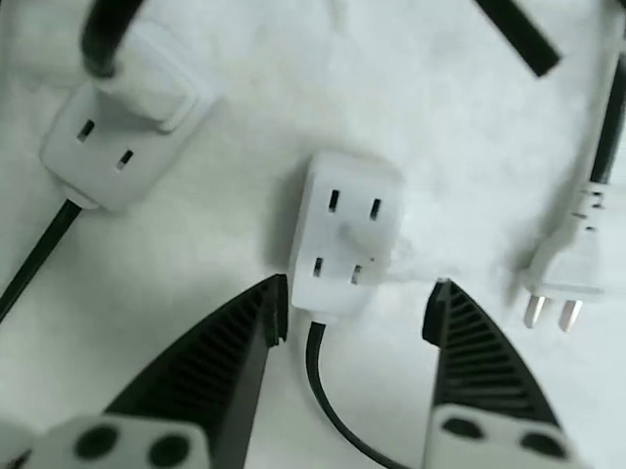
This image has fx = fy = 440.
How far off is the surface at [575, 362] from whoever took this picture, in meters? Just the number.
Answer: 0.169
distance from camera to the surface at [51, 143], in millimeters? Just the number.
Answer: 137
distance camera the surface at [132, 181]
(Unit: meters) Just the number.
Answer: 0.135
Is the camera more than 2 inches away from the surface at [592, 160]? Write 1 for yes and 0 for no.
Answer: 1
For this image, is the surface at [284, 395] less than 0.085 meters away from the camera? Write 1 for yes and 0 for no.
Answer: 0
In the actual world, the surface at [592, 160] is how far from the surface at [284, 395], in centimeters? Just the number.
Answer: 14.2
